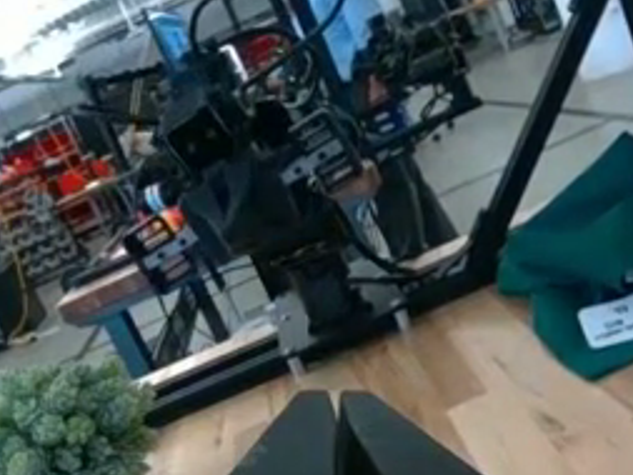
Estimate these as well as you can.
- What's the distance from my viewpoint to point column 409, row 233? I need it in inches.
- 31.2 inches.
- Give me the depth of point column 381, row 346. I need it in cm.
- 72.5 centimeters.
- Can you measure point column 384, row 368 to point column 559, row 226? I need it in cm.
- 18.0 centimeters.
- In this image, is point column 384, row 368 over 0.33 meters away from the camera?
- Yes.
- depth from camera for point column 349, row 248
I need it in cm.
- 78.0 centimeters.
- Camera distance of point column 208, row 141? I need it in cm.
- 58.7 centimeters.
